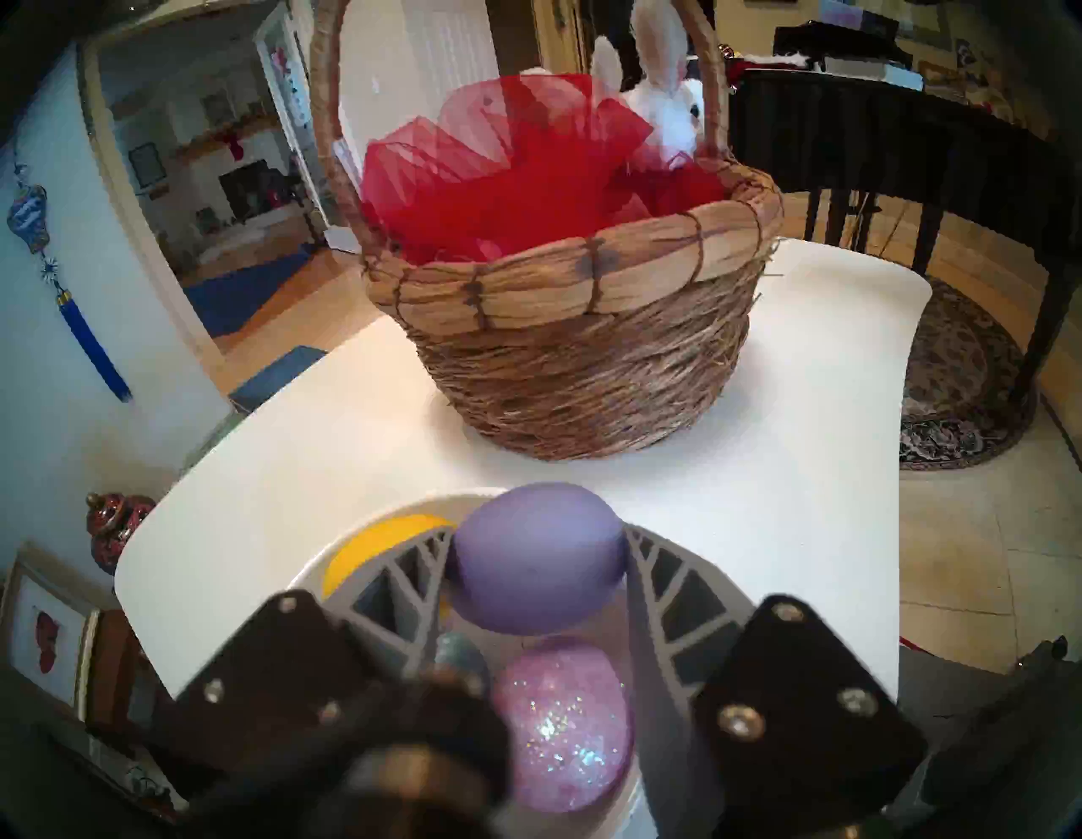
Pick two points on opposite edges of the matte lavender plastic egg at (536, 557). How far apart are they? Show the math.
Physical size ≈ 4.1 cm
Edge pixels: (522, 486), (551, 633)
Size in the image = √((551 - 522)² + (633 - 486)²) = 150 px
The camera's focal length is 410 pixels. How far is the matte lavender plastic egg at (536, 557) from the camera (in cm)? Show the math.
Depth = focal length × physical size / size in the image = 410 × 4.1 / 150 = 11.2 cm
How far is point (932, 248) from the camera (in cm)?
154.8
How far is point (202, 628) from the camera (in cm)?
18.8
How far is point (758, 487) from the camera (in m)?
0.206
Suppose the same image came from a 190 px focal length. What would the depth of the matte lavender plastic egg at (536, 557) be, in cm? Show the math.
Depth = focal length × physical size / size in the image = 190 × 4.1 / 150 = 5.2 cm
